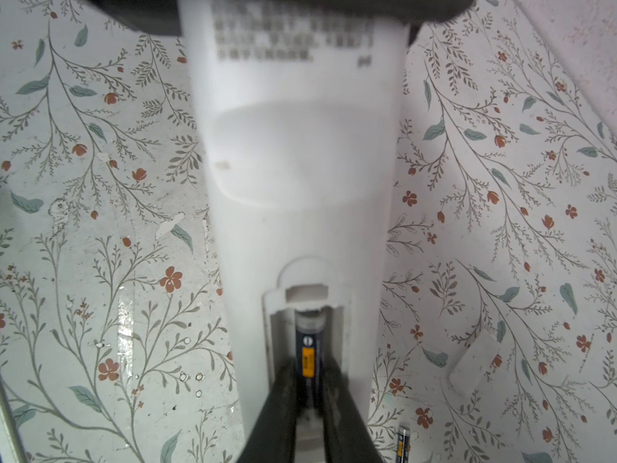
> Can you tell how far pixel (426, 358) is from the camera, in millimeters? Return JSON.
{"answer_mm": 262}
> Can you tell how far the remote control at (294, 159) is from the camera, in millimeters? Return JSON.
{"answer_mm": 61}
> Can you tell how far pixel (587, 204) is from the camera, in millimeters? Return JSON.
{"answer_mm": 337}
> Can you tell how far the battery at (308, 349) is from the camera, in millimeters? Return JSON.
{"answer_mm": 85}
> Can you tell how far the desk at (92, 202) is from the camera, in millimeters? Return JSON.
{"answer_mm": 245}
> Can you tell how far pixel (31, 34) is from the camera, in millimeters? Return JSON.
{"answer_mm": 270}
